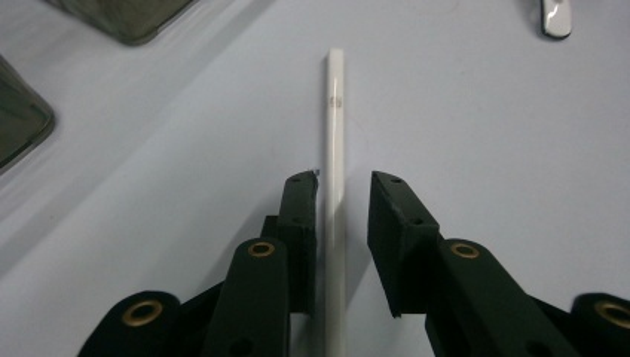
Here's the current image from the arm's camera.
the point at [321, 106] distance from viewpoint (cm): 13.6
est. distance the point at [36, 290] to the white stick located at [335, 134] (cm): 11.2
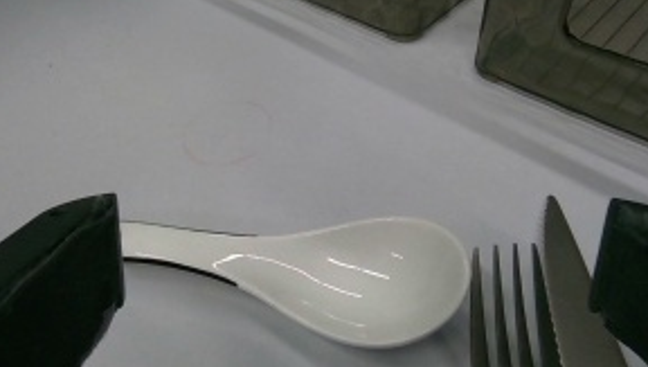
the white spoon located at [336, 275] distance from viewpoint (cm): 15.9
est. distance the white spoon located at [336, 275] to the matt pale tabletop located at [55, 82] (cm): 18.6
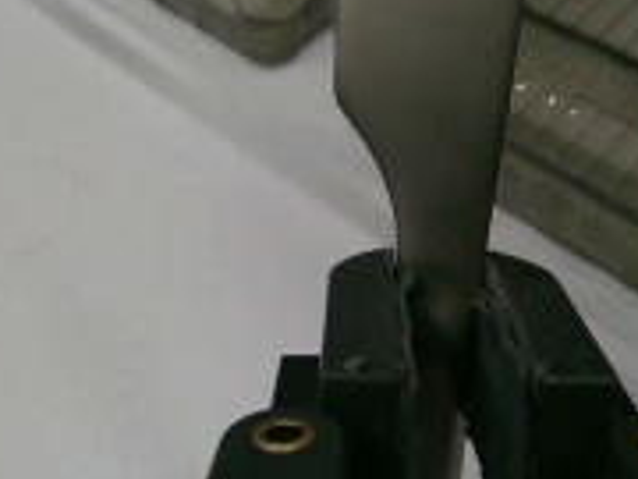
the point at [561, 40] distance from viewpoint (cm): 16.3
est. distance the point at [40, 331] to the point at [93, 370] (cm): 2.3
